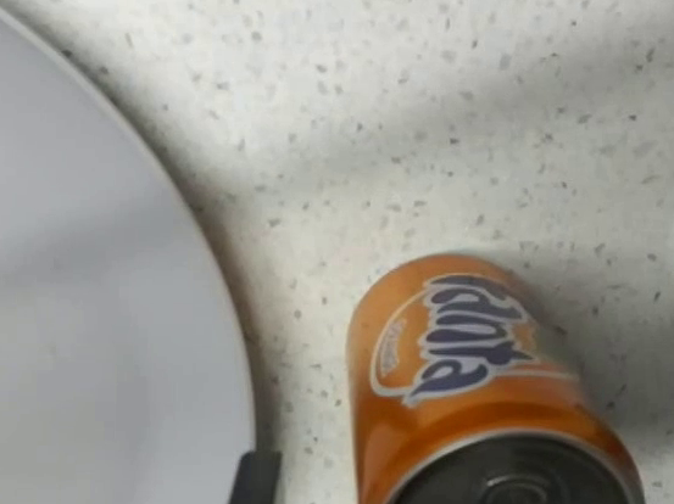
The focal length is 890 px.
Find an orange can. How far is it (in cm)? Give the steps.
Position in the image: (502, 503)
Edge pixels: (358, 503), (591, 413)
Apparent span = sqrt((591 - 358)**2 + (503 - 413)**2) = 250 px
Physical span ~ 4.7 cm
Distance from the camera = focal length * physical span / apparent span = 890 * 4.7 / 250 = 16.7 cm
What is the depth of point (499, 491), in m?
0.164
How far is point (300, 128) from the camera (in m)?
0.234
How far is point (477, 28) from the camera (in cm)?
22.6
